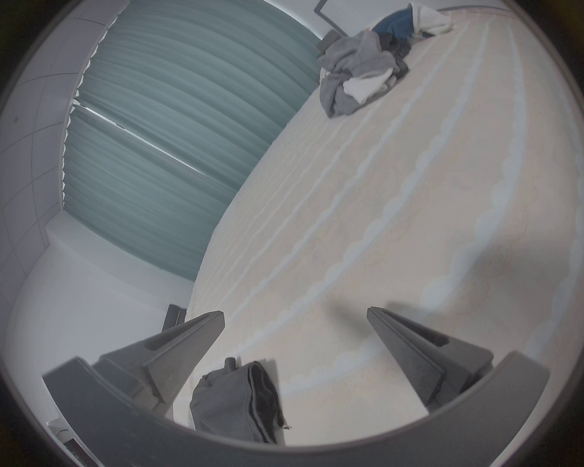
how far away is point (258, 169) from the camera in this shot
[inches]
36.0 in
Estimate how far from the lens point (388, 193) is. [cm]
13.9 cm
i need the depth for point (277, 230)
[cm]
30.0 cm
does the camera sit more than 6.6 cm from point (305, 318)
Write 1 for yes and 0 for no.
1
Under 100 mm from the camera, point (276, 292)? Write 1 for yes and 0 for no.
0
